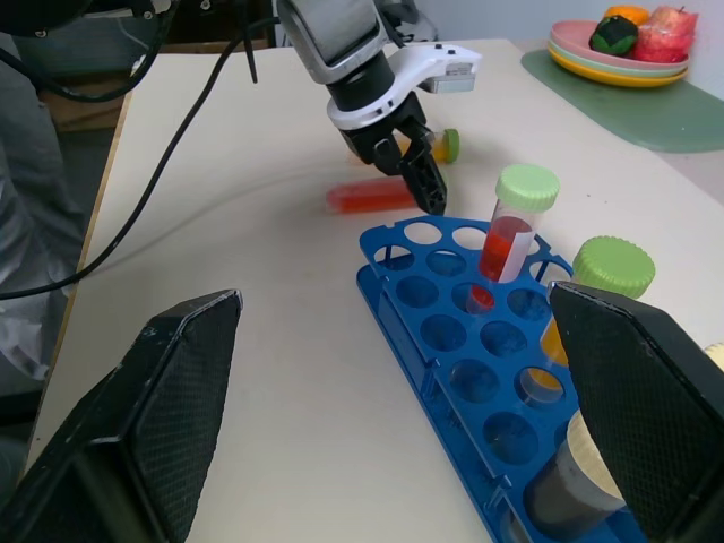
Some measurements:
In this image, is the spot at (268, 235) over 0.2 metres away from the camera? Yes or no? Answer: Yes.
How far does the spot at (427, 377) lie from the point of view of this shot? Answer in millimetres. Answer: About 262 millimetres.
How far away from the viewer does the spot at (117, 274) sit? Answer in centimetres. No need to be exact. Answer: 35 centimetres from the camera.
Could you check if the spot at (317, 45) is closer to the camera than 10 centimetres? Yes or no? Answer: No.
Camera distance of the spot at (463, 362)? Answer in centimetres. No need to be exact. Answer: Around 25 centimetres.
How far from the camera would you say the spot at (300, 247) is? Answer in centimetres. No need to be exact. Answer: The camera is 38 centimetres from the spot at (300, 247).
